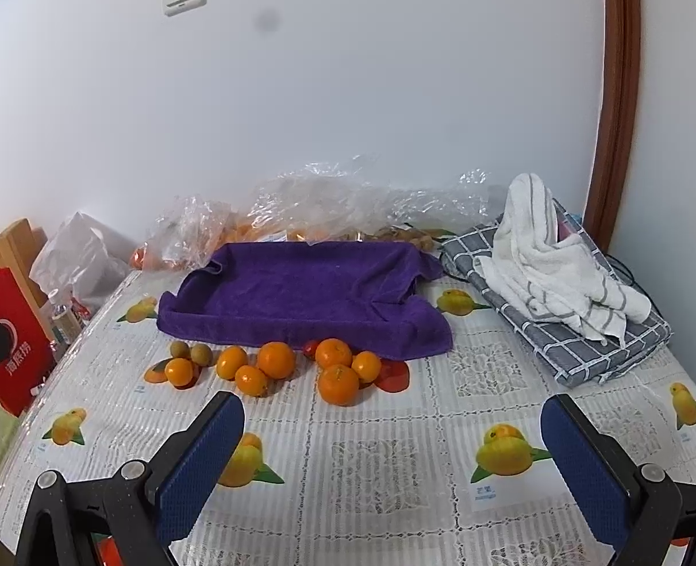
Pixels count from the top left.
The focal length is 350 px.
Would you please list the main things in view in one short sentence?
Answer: I can see towels, a folded cloth, several round fruits, clear plastic bags, a printed tablecloth and two gripper fingers.
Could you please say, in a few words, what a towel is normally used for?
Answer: Drying or wiping things.
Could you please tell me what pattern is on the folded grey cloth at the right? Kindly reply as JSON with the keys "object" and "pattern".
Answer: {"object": "folded grey cloth", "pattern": "checked with white lines"}
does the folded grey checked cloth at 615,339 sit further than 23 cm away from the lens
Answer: Yep.
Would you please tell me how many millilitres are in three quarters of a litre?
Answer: There are 750 millilitres in three quarters of a litre.
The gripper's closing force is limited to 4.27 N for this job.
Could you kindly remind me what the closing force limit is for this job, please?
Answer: The closing force limit is 4.27 N.
